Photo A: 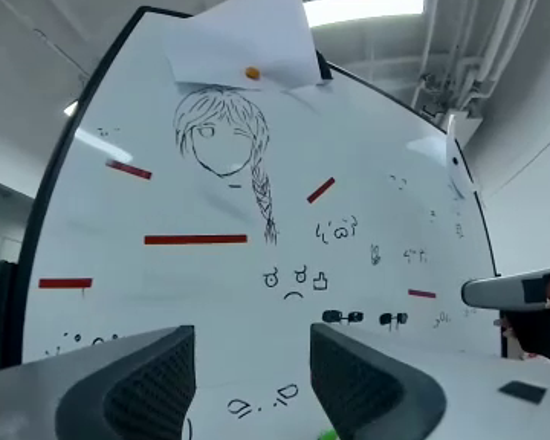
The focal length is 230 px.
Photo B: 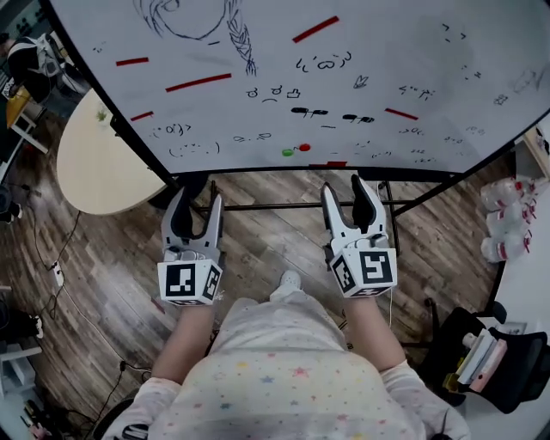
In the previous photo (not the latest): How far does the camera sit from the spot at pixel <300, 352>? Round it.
28 cm

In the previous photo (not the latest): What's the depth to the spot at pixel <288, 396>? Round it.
26 cm

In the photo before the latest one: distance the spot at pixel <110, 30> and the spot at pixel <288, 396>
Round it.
310 cm

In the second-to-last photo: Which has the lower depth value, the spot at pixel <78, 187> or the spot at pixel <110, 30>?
the spot at pixel <78, 187>

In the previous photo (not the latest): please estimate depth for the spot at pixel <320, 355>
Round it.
9 cm

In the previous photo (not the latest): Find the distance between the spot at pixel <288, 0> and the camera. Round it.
31 cm

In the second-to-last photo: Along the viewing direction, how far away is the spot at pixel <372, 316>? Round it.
35 cm

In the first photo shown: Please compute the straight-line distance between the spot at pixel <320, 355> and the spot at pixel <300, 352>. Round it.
23 cm

